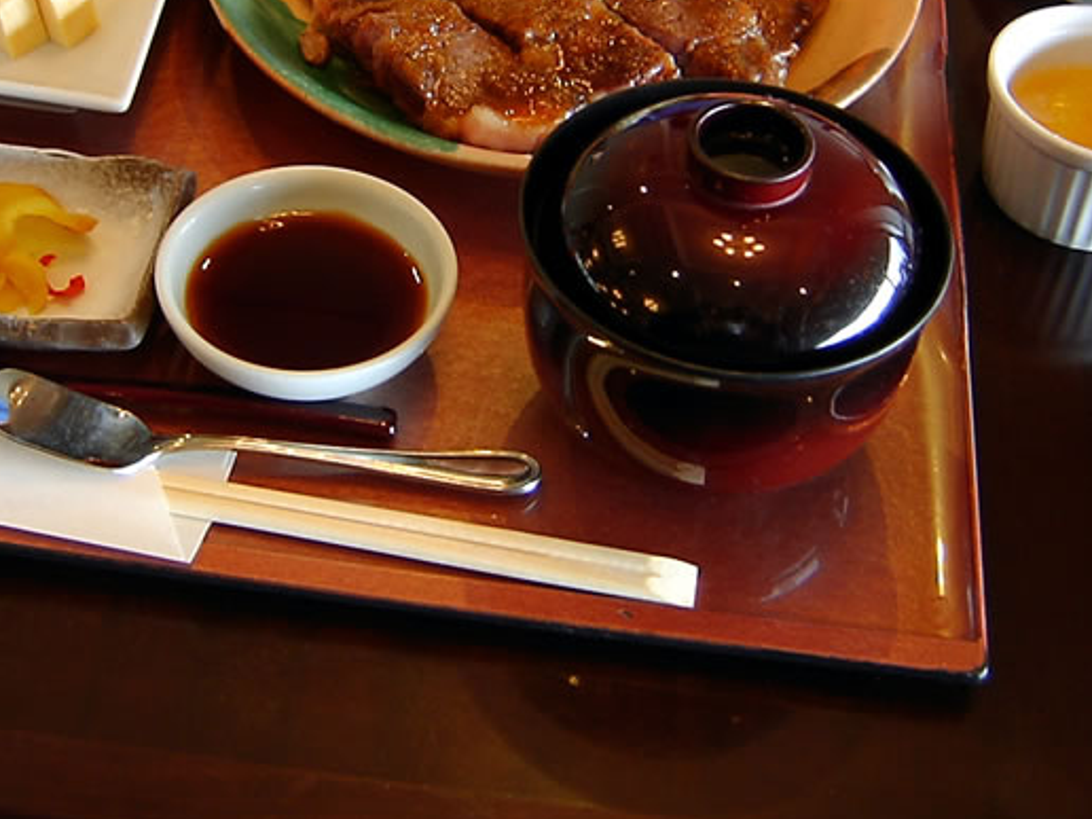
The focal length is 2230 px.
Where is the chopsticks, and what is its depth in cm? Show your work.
Position in the image: (434, 540)
Opposite edges: (159, 481), (693, 587)
Size in pixels = sqrt((693 - 159)**2 + (587 - 481)**2) = 544 px
Actual size ~ 12.8 cm
Depth = focal length * actual size / size in pixels = 2230 * 12.8 / 544 = 52.5 cm
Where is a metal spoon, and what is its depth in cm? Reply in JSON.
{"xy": [138, 441], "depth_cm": 53.6}
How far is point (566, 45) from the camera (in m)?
0.632
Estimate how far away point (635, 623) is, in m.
0.510
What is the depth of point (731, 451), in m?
0.506
